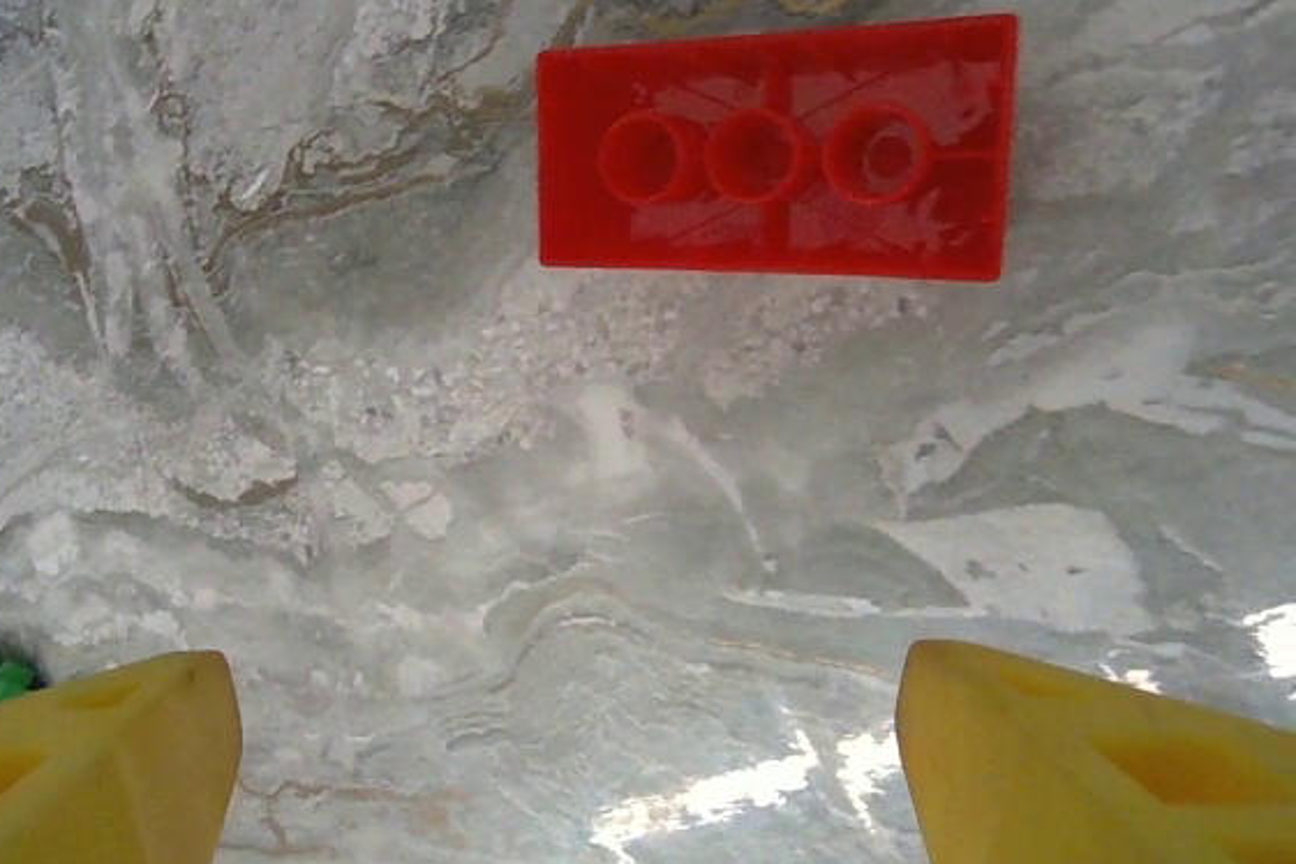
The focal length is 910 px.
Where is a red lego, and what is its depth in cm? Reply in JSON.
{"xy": [825, 151], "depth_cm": 11.8}
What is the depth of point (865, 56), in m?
0.114
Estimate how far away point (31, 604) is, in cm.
25.1
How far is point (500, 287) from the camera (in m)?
0.168
